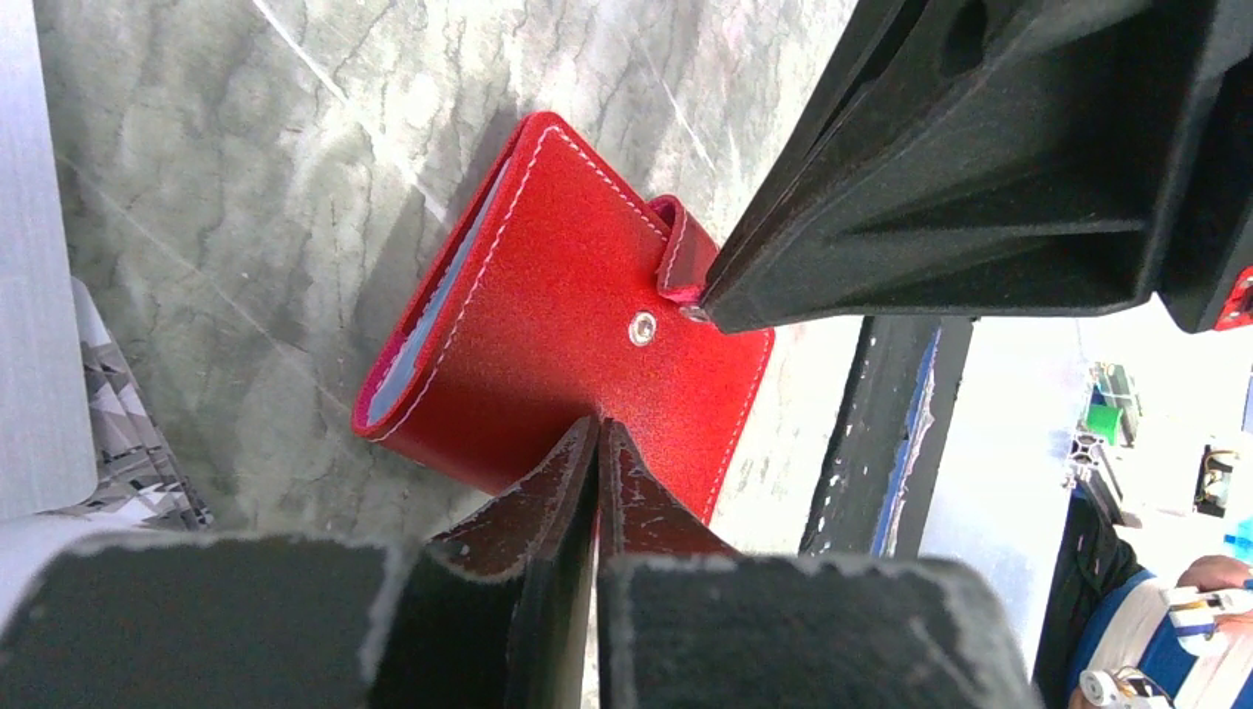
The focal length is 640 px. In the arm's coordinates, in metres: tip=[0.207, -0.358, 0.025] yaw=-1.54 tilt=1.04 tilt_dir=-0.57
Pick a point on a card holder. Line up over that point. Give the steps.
Card holder: at (554, 331)
Where the gripper would land: (558, 423)
Offset right in the picture ≈ -0.013 m
Offset up in the picture ≈ 0.024 m
Picture right, in the arm's axes = (cos(yaw), sin(yaw)) = (cos(-1.54), sin(-1.54)) = (0.031, -1.000)
Picture up, in the arm's axes = (-sin(yaw), cos(yaw)) = (1.000, 0.031)
Move = offset right × picture right + offset up × picture up = -0.013 × (0.031, -1.000) + 0.024 × (1.000, 0.031) = (0.024, 0.014) m
Goal = tip + move = (0.207, -0.358) + (0.024, 0.014) = (0.231, -0.344) m
Distance to move = √(0.024² + 0.014²) = 0.028 m
Lined up before the move (within 0.02 m)? 0.028 ≥ 0.02, so no
